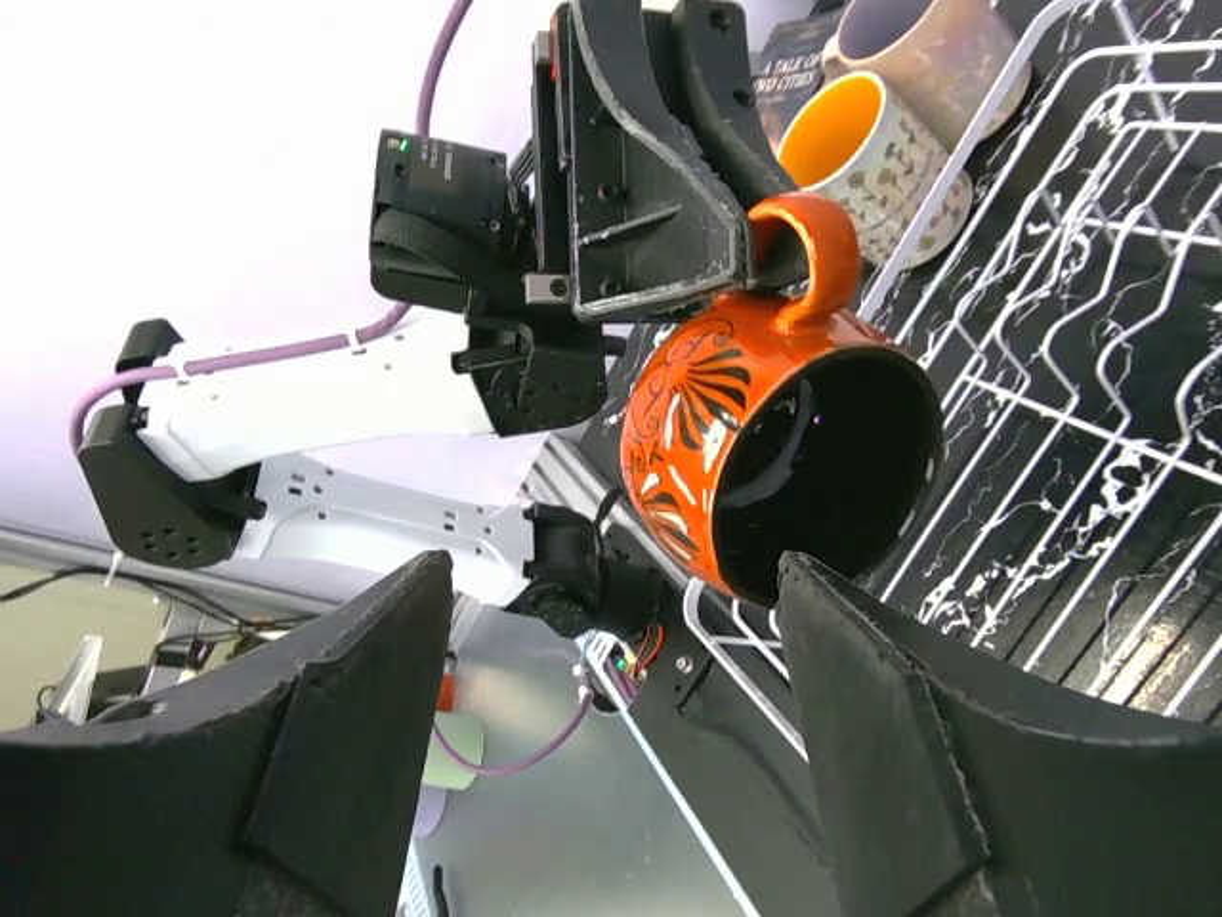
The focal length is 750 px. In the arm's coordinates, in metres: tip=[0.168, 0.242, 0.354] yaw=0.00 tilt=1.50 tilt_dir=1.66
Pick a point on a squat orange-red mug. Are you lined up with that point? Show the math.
Squat orange-red mug: at (783, 428)
Going straight down, the gripper lands at: (1201, 781)
Gap right in the image ≈ -0.003 m
Gap up in the image ≈ 0.068 m
Image right, in the arm's axes = (cos(yaw), sin(yaw)) = (cos(0.00), sin(0.00)) = (1.000, 0.000)
Image up, in the arm's axes = (-sin(yaw), cos(yaw)) = (0.000, 1.000)
Move = gap right × image right + gap up × image up = -0.003 × (1.000, 0.000) + 0.068 × (0.000, 1.000) = (-0.003, 0.068) m
Goal = tip + move = (0.168, 0.242) + (-0.003, 0.068) = (0.165, 0.310) m
Distance to move = √((-0.003)² + 0.068²) = 0.068 m
Lined up (within 0.02 m)? 0.068 ≥ 0.02, so no
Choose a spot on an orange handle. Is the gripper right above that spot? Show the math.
Orange handle: at (825, 230)
Going straight down, the gripper lands at: (1201, 781)
Gap right in the image ≈ 0.053 m, ignoring height (the point only appears left of the landing spot because of the viewpoint)
Gap up in the image ≈ 0.063 m
Image right, in the arm's axes = (cos(yaw), sin(yaw)) = (cos(0.00), sin(0.00)) = (1.000, 0.000)
Image up, in the arm's axes = (-sin(yaw), cos(yaw)) = (0.000, 1.000)
Move = gap right × image right + gap up × image up = 0.053 × (1.000, 0.000) + 0.063 × (0.000, 1.000) = (0.053, 0.063) m
Goal = tip + move = (0.168, 0.242) + (0.053, 0.063) = (0.221, 0.305) m
Distance to move = √(0.053² + 0.063²) = 0.082 m
Lined up (within 0.02 m)? 0.082 ≥ 0.02, so no
